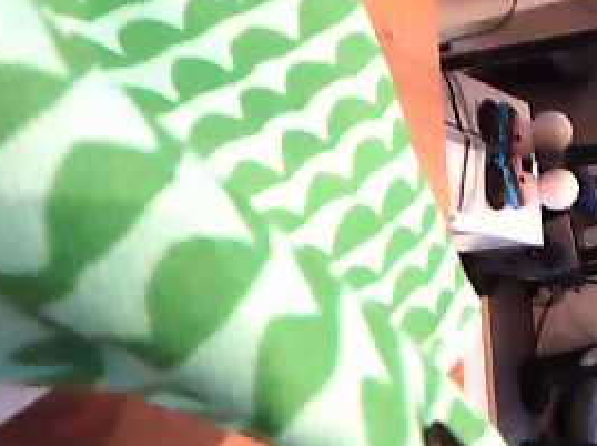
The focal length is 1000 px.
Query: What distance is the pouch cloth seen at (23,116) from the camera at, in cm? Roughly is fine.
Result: about 10 cm
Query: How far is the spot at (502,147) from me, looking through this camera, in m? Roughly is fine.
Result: about 1.84 m
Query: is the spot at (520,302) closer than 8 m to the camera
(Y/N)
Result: Y
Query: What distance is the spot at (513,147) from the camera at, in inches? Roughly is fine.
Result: about 74 in
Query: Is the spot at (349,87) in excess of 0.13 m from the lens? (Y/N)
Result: Y
